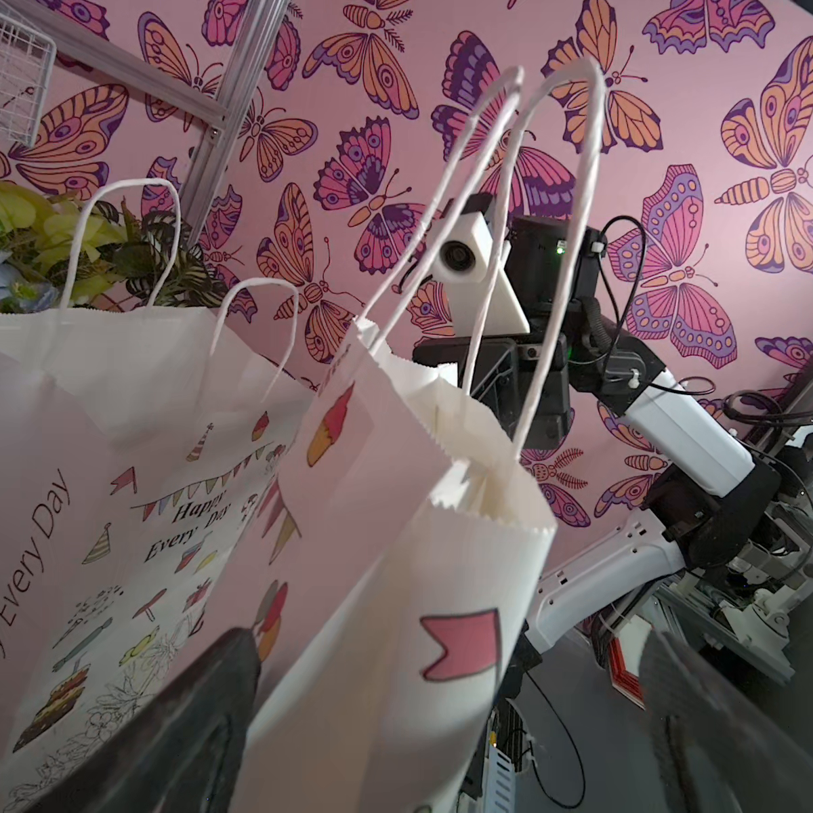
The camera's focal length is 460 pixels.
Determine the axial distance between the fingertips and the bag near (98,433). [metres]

The bag near (98,433): 0.158 metres.

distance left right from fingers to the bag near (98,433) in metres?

Around 0.199 metres to the left.

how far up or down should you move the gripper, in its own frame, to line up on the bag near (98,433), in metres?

The gripper should go 0.044 metres down.

